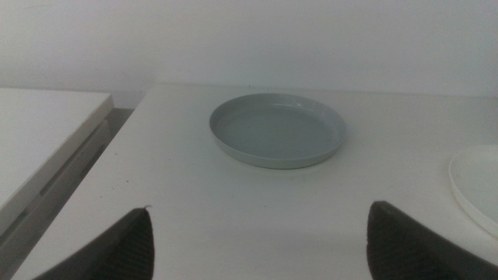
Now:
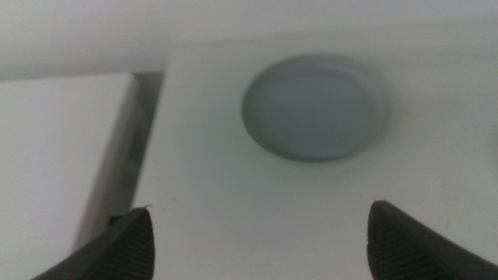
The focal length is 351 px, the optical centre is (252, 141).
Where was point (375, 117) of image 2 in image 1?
[331, 141]
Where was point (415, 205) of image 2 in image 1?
[366, 205]
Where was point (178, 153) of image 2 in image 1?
[137, 149]
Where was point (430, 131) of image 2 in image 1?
[381, 156]
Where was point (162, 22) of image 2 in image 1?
[149, 60]
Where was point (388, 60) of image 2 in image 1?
[345, 111]
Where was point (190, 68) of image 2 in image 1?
[165, 99]
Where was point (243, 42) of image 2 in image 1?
[219, 89]
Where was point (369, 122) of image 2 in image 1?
[325, 144]
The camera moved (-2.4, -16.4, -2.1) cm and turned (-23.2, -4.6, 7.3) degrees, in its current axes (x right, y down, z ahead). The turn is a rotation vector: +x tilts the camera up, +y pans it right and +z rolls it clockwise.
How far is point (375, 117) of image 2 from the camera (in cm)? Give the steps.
In image 1: (331, 141)
Lens distortion: small
Corrected for the turn = (331, 141) rotated by (23.2, 4.6, -7.3) degrees = (360, -25)
Disparity in y = -25 - 117 = -142 px
Pixels from centre = -25 - 141 = -166 px
Depth = (focal length * move down - pixels from centre * move ahead) / disparity = (351 * (-16.4) - (-166) * (-2.1)) / (-142) = (-5756.4 - 348.6) / (-142) = -6105 / (-142) = 43.0 cm
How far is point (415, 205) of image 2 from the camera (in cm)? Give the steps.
In image 1: (366, 205)
Lens distortion: small
Corrected for the turn = (366, 205) rotated by (23.2, 4.6, -7.3) degrees = (399, 43)
Disparity in y = 43 - 205 = -162 px
Pixels from centre = 43 - 141 = -98 px
Depth = (focal length * move down - pixels from centre * move ahead) / disparity = (351 * (-16.4) - (-98) * (-2.1)) / (-162) = (-5756.4 - 205.8) / (-162) = -5962.2 / (-162) = 36.8 cm
